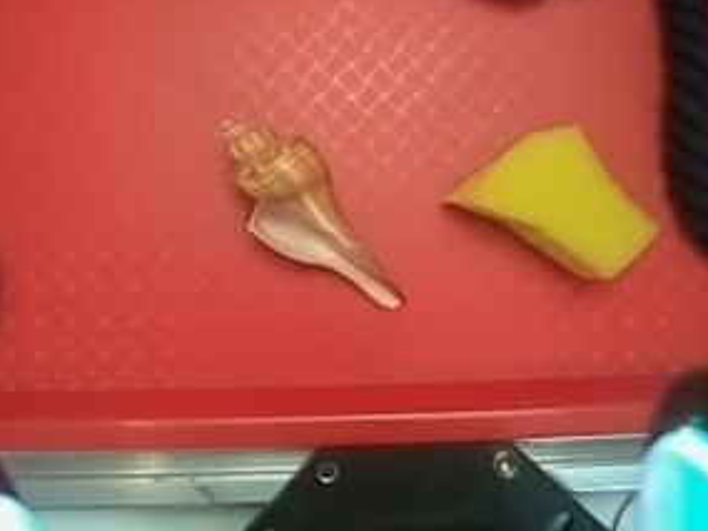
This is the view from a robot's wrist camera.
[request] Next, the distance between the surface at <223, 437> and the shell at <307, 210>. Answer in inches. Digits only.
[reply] 3.2
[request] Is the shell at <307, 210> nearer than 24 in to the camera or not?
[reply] yep
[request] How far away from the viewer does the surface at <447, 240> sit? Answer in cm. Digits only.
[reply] 29.5
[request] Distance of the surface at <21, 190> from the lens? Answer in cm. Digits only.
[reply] 29.2
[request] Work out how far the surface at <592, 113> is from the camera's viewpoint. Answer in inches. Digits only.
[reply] 11.7
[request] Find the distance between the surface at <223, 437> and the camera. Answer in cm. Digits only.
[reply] 28.2
